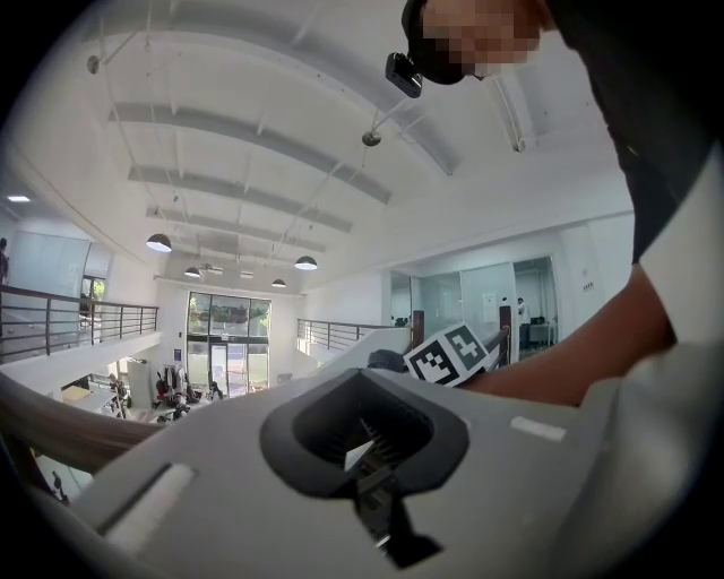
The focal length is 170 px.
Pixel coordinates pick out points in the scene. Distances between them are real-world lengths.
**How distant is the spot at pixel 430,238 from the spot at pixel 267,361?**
7.64 meters.

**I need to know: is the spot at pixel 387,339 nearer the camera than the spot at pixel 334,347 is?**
Yes.

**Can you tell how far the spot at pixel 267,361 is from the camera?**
6.63 meters.

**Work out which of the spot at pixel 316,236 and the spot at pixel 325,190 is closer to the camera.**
The spot at pixel 325,190.

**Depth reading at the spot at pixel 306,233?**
4.61 meters.

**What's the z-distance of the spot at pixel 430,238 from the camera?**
2.68 meters.

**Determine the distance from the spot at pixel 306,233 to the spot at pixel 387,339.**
3.74 meters.

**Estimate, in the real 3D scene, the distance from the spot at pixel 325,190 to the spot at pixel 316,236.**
1.84 meters.

